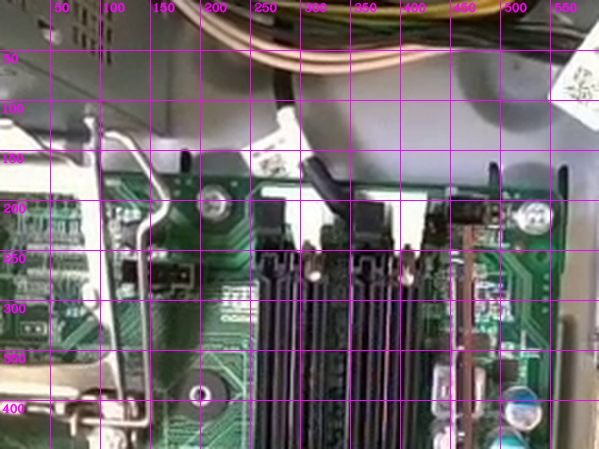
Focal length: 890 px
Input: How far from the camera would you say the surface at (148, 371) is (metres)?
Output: approximately 0.199 meters
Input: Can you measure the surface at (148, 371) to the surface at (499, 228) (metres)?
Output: approximately 0.084 meters
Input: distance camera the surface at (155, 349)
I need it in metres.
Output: approximately 0.203 meters
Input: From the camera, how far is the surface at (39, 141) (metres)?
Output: approximately 0.187 meters
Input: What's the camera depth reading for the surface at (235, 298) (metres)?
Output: approximately 0.202 meters
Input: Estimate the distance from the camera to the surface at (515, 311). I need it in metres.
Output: approximately 0.195 meters
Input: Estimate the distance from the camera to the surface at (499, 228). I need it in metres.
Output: approximately 0.195 meters
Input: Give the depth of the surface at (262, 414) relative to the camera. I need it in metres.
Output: approximately 0.195 meters
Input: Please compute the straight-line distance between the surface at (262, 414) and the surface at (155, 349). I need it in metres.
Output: approximately 0.029 meters
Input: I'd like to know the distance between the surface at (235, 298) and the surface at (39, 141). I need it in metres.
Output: approximately 0.052 meters
